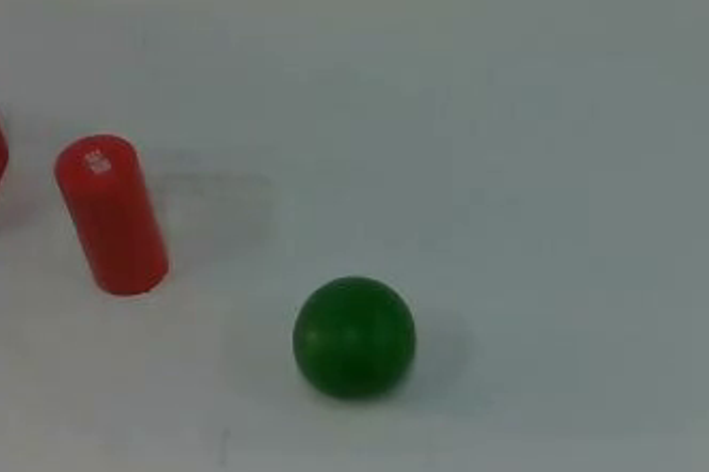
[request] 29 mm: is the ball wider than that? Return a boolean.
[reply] true
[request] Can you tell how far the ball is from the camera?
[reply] around 450 mm
